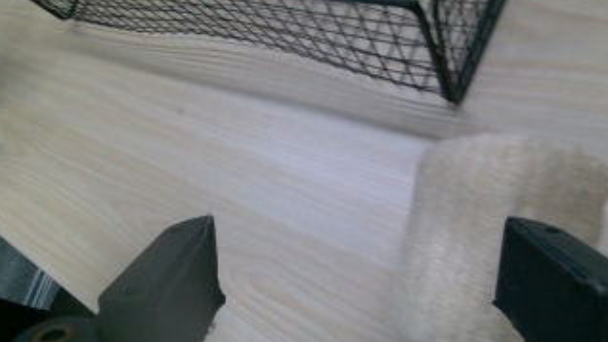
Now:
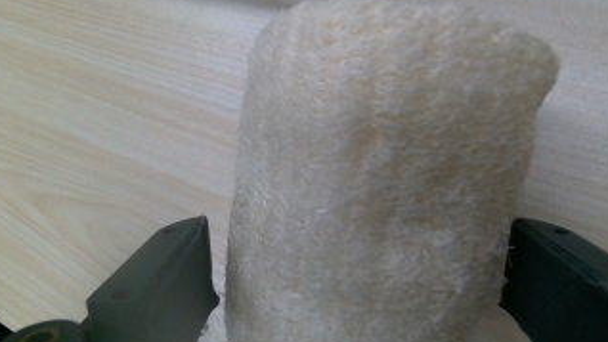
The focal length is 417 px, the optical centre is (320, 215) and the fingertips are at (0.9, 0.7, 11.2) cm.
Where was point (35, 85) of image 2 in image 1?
[207, 163]
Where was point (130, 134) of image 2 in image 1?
[280, 204]
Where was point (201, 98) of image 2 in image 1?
[344, 185]
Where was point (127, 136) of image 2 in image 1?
[277, 205]
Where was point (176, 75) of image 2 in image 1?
[326, 168]
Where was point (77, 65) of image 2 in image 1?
[246, 154]
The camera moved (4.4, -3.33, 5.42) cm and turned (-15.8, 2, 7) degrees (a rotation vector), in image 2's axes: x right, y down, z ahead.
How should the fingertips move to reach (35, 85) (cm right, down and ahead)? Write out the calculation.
Match in image 1: (207, 163)
Lens distortion: small
With the camera's turn undone = (207, 163) rotated by (15.8, -2, -7) degrees = (169, 55)
Shift in x = 169 − 35 = 134 px
Pixels from centre = 169 − 320 = -151 px
Depth = (focal length × move right − pixels from centre × move ahead) / shift = (417 × 4.4 − (-151) × 5.42) / 134 = (1834.8 − (-818.42)) / 134 = 2653.22 / 134 = 19.8 cm
Right of the camera ≈ -13.7 cm
Down from the camera ≈ -6.3 cm
From the fingertips = (right, down, depth) − fingertips = (-13.7, -6.3, 19.8) − (0.9, 0.7, 11.2) = (-14.6, -7.0, 8.6) cm
Would the fingertips close on that exact spot? no
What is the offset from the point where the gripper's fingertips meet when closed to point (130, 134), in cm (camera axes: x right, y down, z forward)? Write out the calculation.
Match in image 1: (280, 204)
Lens distortion: small
With the camera's turn undone = (280, 204) rotated by (15.8, -2, -7) degrees = (255, 91)
Shift in x = 255 − 130 = 125 px
Pixels from centre = 255 − 320 = -65 px
Depth = (focal length × move right − pixels from centre × move ahead) / shift = (417 × 4.4 − (-65) × 5.42) / 125 = (1834.8 − (-352.3)) / 125 = 2187.1 / 125 = 17.5 cm
Right of the camera = (x − centre x) × depth / focal length = (130 − 320) × 17.5 / 417 = -8.0 cm
Down from the camera = (y − centre y) × depth / focal length = (134 − 215) × 17.5 / 417 = -3.4 cm
From the fingertips = (right, down, depth) − fingertips = (-8.0, -3.4, 17.5) − (0.9, 0.7, 11.2) = (-8.9, -4.1, 6.3) cm
Would the fingertips close on that exact spot? no
